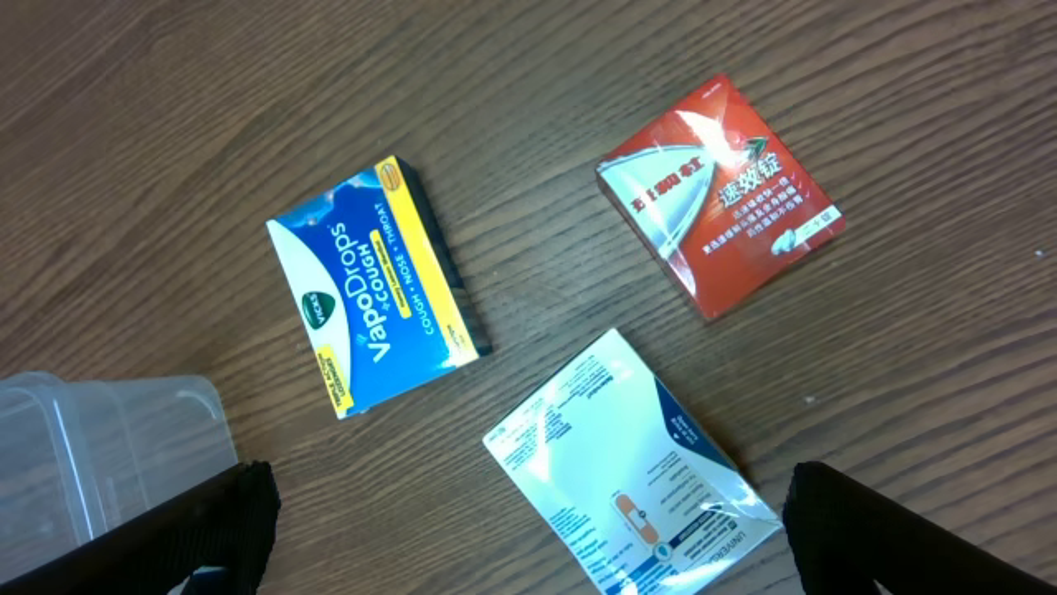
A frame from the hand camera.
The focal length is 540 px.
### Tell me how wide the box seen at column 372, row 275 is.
0.081 m

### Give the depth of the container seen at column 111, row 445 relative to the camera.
0.222 m

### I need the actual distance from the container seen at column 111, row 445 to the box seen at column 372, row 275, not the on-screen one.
0.130 m

